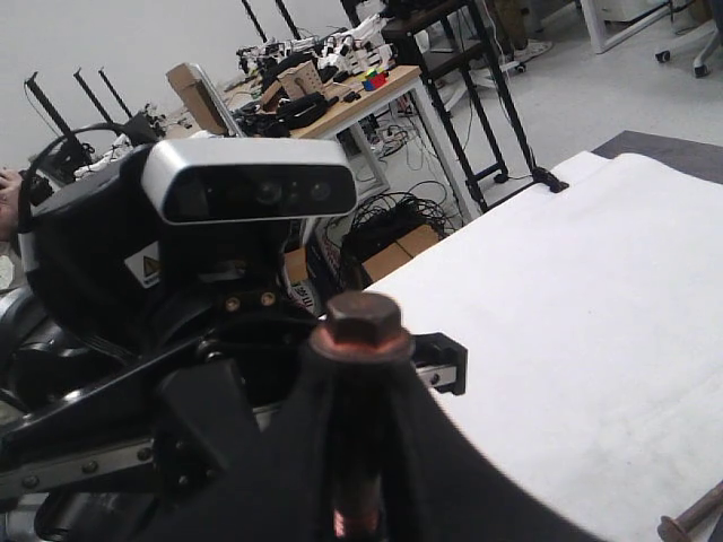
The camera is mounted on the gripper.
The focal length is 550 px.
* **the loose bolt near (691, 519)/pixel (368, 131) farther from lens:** Pixel (368, 131).
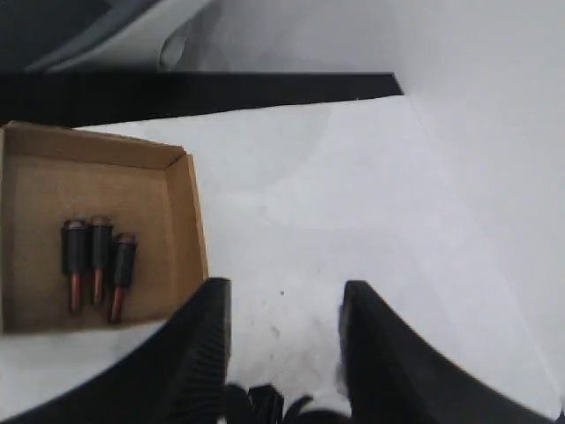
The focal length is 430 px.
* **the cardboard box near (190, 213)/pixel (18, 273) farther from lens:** The cardboard box near (190, 213).
